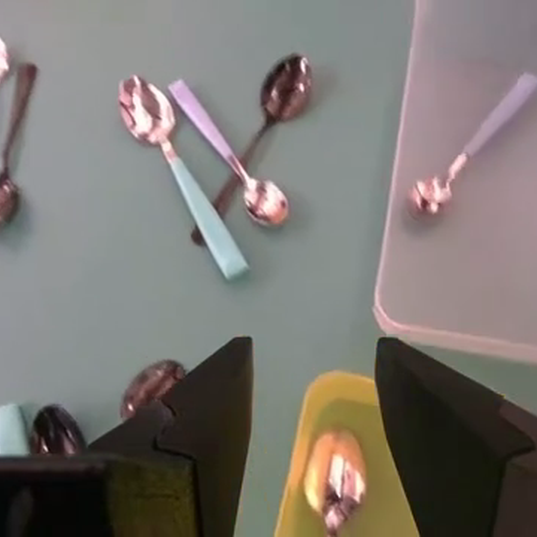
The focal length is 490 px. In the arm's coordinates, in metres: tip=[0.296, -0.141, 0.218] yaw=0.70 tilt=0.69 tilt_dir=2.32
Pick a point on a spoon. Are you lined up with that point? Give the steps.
Spoon: at (334, 475)
Going straight down, the gripper lands at: (301, 412)
Gap right in the image ≈ 0.019 m
Gap up in the image ≈ -0.037 m
Image right, in the arm's axes = (cos(yaw), sin(yaw)) = (cos(0.70), sin(0.70)) = (0.765, 0.644)
Image up, in the arm's axes = (-sin(yaw), cos(yaw)) = (-0.644, 0.765)
Move = gap right · image right + gap up · image up = 0.019 · (0.765, 0.644) + (-0.037) · (-0.644, 0.765) = (0.038, -0.016) m
Goal = tip + move = (0.296, -0.141) + (0.038, -0.016) = (0.334, -0.157) m
Length of the move = √(0.038² + (-0.016)²) = 0.041 m
Lined up (within 0.02 m)? 0.041 ≥ 0.02, so no
